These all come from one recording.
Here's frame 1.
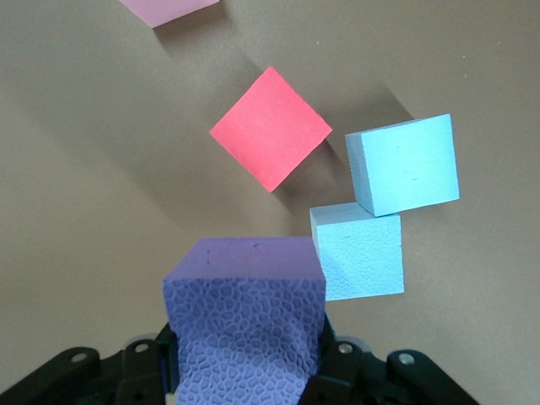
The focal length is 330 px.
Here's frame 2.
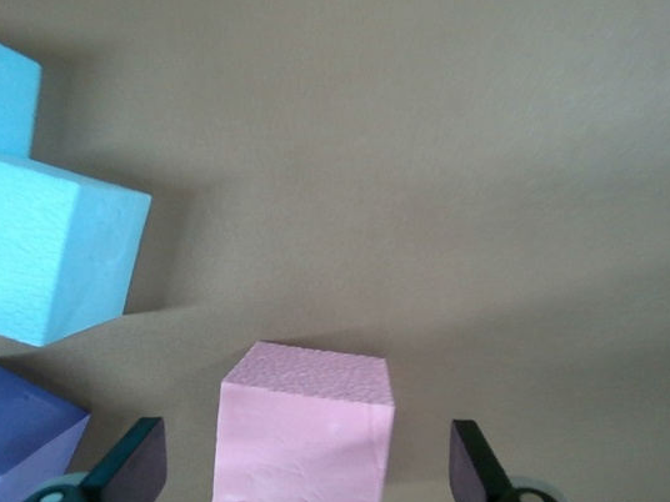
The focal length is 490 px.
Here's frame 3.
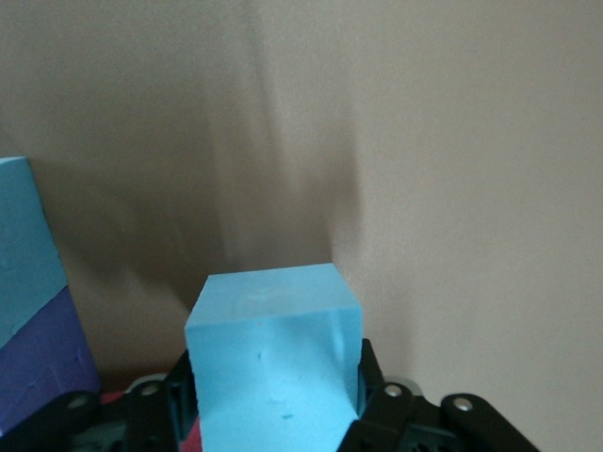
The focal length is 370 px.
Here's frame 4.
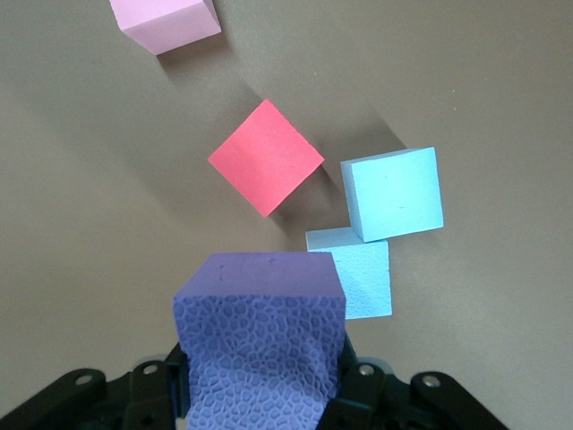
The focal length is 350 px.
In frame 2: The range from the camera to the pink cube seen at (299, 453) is 7 in.
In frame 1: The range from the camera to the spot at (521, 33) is 10 in.
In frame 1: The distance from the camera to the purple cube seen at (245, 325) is 5 in.
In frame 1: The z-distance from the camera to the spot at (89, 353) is 4 in.
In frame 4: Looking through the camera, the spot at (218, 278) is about 5 in away.
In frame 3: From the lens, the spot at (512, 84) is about 6 in away.
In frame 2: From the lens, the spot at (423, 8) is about 8 in away.
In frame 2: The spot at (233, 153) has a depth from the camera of 9 in.
